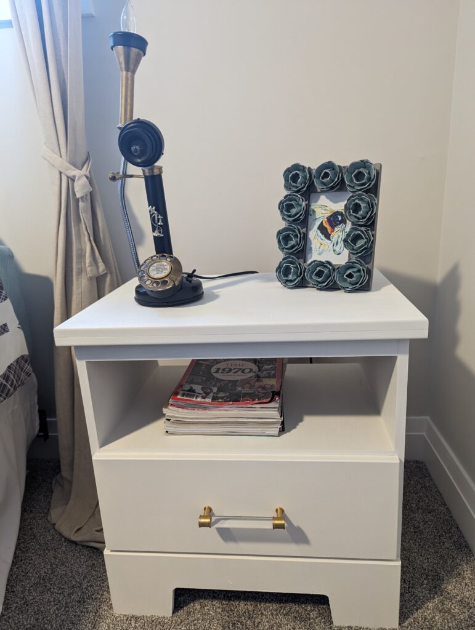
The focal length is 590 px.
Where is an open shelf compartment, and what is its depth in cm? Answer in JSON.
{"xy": [310, 411], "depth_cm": 100.8}
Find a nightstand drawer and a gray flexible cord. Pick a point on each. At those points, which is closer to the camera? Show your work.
Nightstand drawer: pixel (251, 492), depth ≈ 91.4 cm
Gray flexible cord: pixel (125, 213), depth ≈ 101.5 cm
Depths: 91.4 < 101.5
Closer to the camera: nightstand drawer
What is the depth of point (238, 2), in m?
1.159
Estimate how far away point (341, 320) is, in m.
0.834
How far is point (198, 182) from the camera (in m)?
1.261
